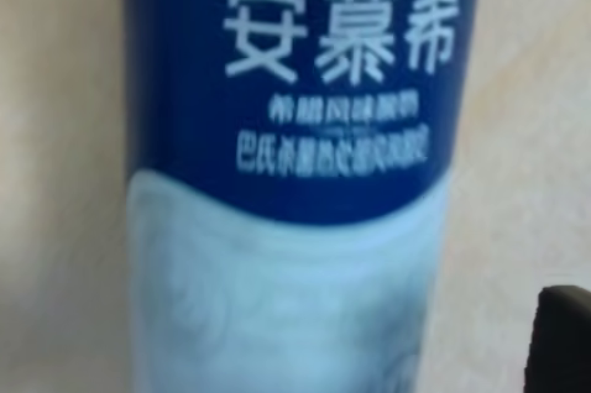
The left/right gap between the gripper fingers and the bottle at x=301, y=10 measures 0.3 inches to the right.
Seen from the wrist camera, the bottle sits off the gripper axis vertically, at 2.3 inches up.
